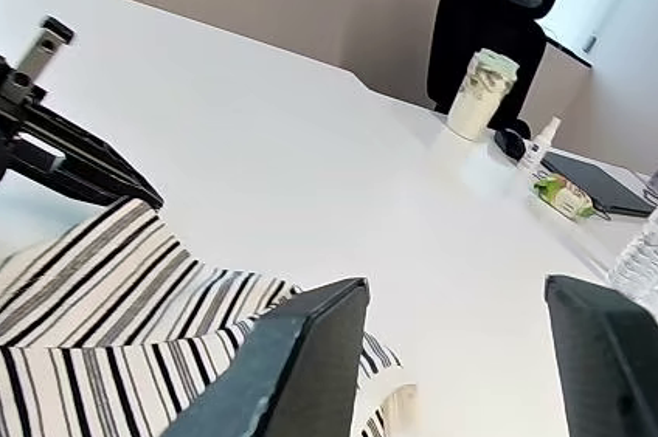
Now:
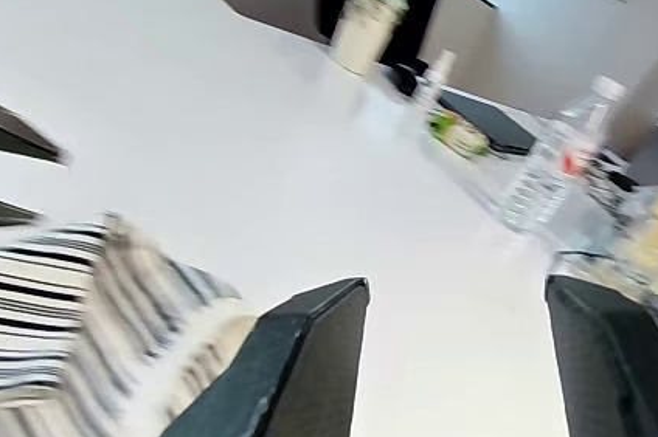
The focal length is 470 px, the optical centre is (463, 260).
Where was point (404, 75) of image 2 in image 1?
[511, 139]
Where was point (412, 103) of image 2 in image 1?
[518, 166]
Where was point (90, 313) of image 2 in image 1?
hidden
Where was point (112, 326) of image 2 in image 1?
hidden
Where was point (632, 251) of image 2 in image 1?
out of view
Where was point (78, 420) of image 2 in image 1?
out of view
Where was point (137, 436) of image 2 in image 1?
out of view
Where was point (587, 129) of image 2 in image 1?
out of view
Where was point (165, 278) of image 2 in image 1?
hidden
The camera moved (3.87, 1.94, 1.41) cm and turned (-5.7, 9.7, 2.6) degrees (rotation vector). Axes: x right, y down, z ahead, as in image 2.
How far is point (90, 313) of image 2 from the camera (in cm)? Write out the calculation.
Match in image 1: hidden, so can't triangulate
Estimated depth ≈ 23.2 cm
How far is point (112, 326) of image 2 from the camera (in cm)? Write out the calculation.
Match in image 1: hidden, so can't triangulate
Estimated depth ≈ 23.3 cm
